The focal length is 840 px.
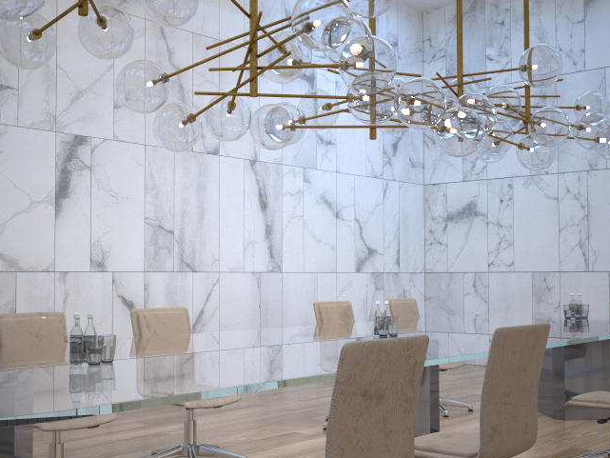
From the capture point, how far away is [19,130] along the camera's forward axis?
7262 millimetres

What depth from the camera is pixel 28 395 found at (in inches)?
103

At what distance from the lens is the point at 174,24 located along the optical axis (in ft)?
13.8

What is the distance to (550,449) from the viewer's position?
19.2ft

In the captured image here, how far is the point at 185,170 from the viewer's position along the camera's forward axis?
28.5 feet

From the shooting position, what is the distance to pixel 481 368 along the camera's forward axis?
10924mm

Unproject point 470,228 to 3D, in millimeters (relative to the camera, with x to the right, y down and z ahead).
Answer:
(2258, -12, 11547)

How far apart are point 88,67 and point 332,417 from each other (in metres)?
5.92

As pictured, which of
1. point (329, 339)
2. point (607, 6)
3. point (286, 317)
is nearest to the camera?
point (329, 339)

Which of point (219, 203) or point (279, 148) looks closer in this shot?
point (279, 148)

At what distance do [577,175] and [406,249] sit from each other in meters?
2.46

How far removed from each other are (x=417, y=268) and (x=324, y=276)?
2.06m

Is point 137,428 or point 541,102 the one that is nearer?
point 137,428

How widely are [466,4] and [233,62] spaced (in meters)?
4.10

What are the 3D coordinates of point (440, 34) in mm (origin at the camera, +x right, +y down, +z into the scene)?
(1909, -2743, 11996)

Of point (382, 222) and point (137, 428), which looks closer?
point (137, 428)

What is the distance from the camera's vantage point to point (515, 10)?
1125 centimetres

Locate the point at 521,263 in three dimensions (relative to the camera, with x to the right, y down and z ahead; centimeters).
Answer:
(283, 45, 1103)

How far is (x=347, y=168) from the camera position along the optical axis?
1074cm

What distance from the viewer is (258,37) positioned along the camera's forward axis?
14.5 feet

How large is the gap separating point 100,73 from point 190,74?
1142mm

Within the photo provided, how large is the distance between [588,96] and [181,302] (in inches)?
170

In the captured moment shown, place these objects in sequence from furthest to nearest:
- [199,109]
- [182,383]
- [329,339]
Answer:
[199,109] → [329,339] → [182,383]
